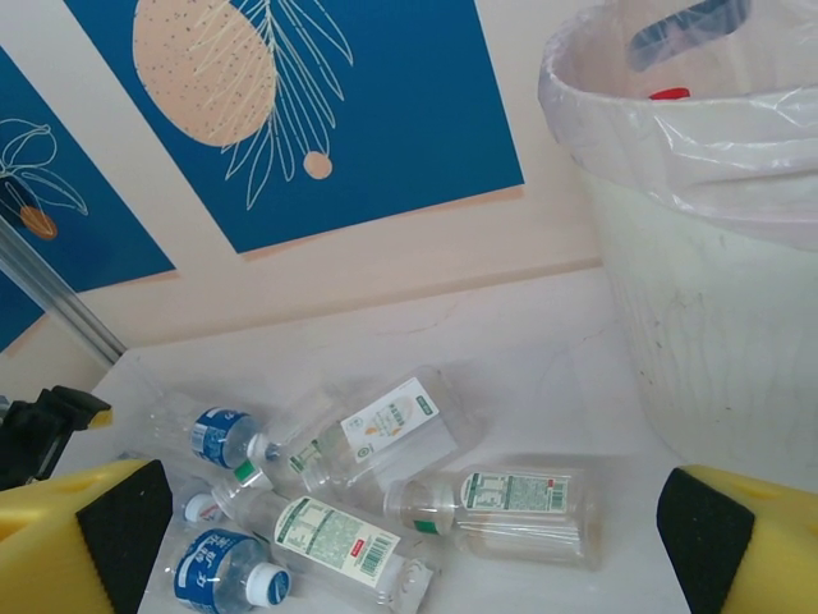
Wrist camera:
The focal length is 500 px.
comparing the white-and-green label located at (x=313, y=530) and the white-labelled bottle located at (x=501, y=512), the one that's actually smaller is the white-and-green label.
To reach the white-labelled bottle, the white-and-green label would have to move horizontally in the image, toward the right.
